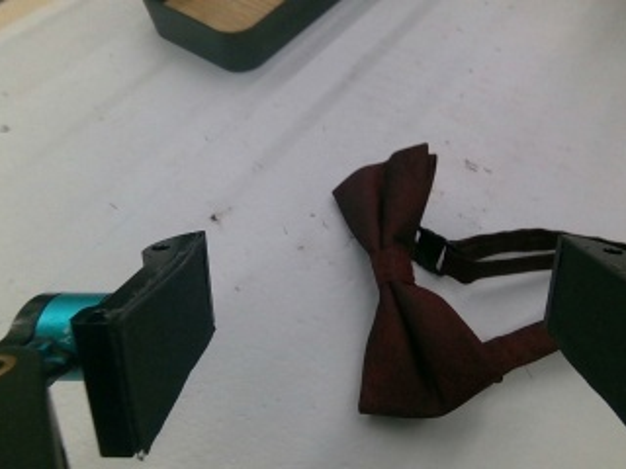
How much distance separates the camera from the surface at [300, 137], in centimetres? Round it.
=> It's about 26cm away.
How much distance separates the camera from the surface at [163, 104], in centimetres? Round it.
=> It's about 28cm away.
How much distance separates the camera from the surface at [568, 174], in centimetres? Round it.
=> It's about 23cm away.
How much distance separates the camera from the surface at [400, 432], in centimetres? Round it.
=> It's about 17cm away.
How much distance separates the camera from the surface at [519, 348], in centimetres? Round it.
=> It's about 18cm away.
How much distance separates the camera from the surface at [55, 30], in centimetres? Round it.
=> It's about 32cm away.
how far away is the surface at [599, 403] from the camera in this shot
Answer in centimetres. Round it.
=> 17cm from the camera.
